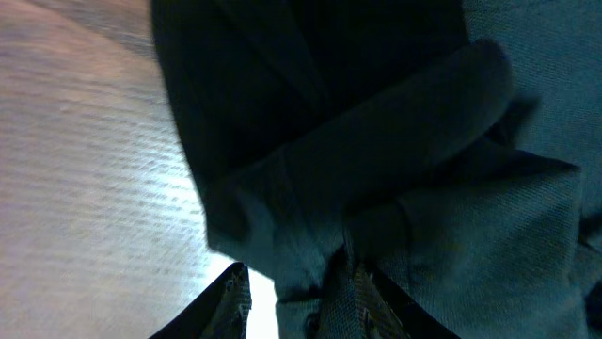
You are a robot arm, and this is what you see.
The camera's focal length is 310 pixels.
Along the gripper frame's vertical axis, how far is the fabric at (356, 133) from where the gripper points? Up by 43 mm.
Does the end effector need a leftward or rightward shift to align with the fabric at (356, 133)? Right.
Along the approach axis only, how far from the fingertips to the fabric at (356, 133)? 13 mm.
